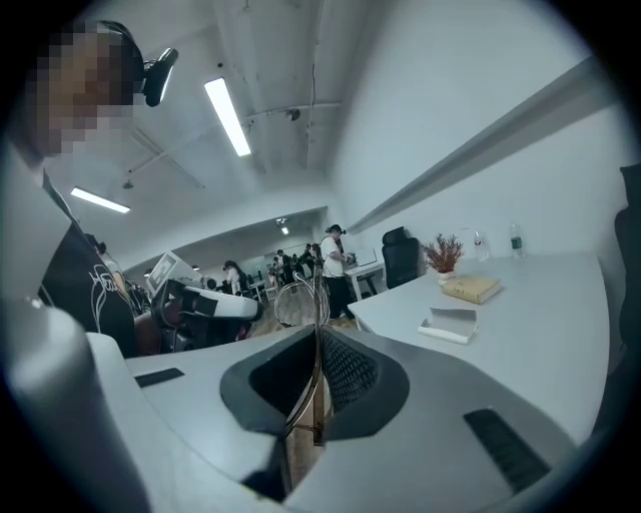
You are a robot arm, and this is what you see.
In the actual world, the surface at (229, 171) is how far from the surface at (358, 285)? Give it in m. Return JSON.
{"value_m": 3.37}

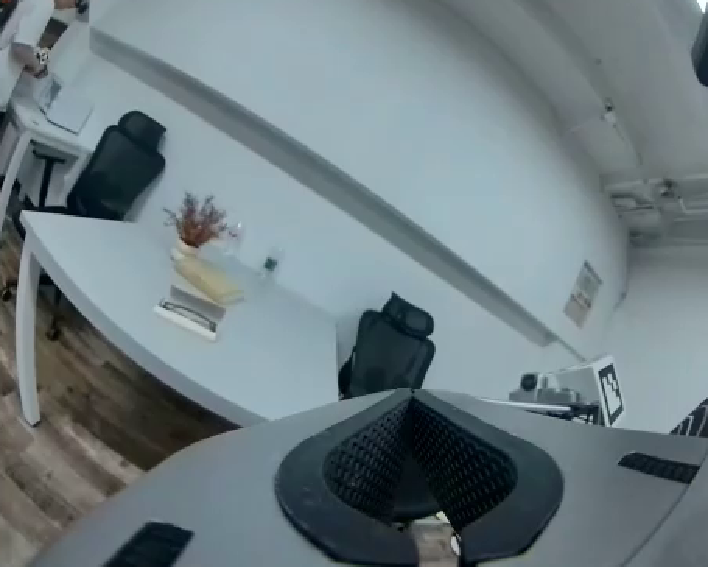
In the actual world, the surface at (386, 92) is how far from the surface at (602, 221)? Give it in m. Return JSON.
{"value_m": 2.26}

